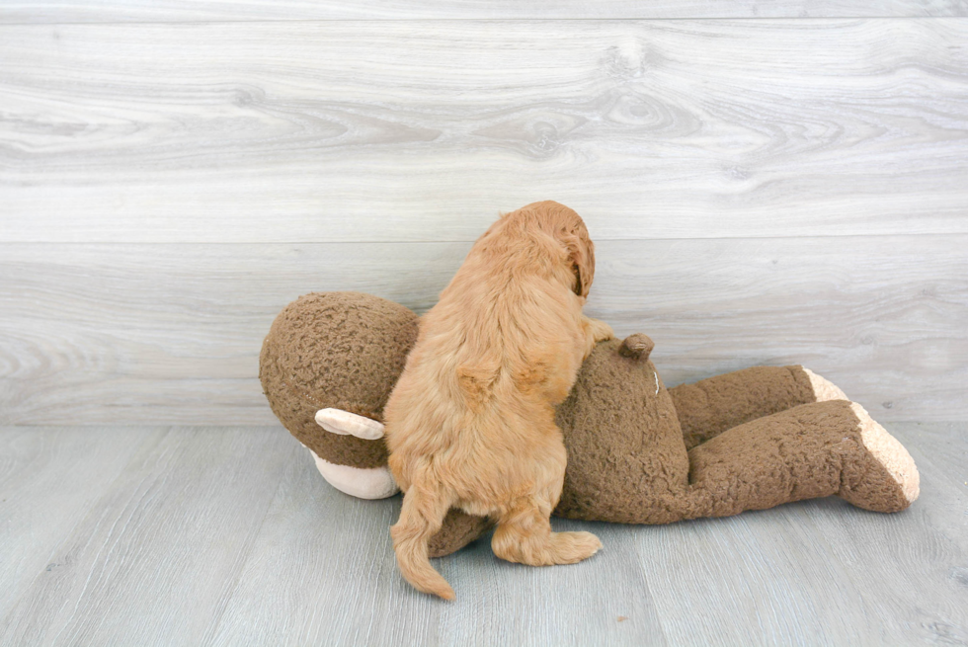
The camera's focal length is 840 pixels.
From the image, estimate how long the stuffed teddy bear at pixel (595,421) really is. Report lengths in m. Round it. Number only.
0.55
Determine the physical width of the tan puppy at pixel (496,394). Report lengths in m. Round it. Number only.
0.11
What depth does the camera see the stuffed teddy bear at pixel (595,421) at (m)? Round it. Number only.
0.69
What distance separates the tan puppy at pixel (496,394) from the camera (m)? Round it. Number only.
0.62
